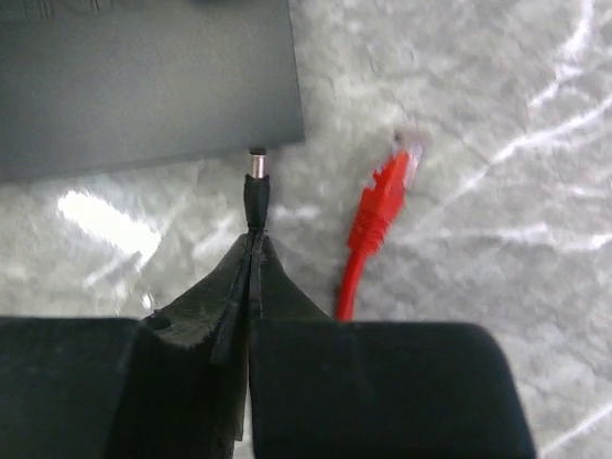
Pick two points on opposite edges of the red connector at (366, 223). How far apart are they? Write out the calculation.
True span ~ 1.2 cm
Edges: (354, 218), (387, 232)
Span in the image = sqrt((387 - 354)**2 + (232 - 218)**2) = 36 px
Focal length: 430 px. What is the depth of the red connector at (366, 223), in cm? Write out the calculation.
Depth = focal length * true span / span in the image = 430 * 1.2 / 36 = 14.3 cm
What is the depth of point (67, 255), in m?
0.15
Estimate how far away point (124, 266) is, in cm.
15.3
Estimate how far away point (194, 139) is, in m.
0.12
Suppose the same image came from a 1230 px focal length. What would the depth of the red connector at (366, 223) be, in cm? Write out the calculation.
Depth = focal length * true span / span in the image = 1230 * 1.2 / 36 = 41.0 cm
